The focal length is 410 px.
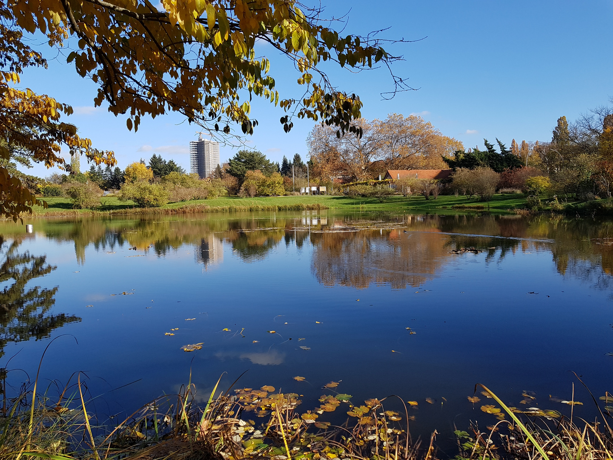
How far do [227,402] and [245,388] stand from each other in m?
0.74

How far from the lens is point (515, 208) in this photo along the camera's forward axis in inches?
1324

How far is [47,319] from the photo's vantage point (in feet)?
25.4

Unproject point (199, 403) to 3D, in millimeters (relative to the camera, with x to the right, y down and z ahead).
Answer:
(-1159, 1871, 4379)

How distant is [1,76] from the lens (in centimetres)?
547

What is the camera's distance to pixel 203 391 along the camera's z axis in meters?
4.68

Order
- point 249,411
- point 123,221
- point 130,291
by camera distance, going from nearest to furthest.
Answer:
1. point 249,411
2. point 130,291
3. point 123,221

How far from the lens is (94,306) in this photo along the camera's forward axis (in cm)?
870

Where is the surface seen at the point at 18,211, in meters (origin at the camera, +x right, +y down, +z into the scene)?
(-3.71, -0.24, 5.23)

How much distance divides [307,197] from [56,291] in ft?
156

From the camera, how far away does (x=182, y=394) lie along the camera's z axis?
463 cm

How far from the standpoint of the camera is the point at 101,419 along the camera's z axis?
416 centimetres

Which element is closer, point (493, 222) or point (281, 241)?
point (281, 241)

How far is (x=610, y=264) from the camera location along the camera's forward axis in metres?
11.3

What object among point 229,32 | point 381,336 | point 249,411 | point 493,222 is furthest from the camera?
point 493,222

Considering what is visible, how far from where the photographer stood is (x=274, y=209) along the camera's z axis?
47094 millimetres

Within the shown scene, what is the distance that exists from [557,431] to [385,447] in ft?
5.22

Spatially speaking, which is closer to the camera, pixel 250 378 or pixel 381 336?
pixel 250 378

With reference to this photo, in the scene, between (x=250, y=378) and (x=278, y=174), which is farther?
(x=278, y=174)

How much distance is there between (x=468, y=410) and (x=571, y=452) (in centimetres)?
120

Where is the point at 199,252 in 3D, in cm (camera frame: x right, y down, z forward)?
(-422, 88, 1600)

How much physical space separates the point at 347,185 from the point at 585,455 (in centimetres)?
6303

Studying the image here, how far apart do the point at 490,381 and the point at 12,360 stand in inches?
250
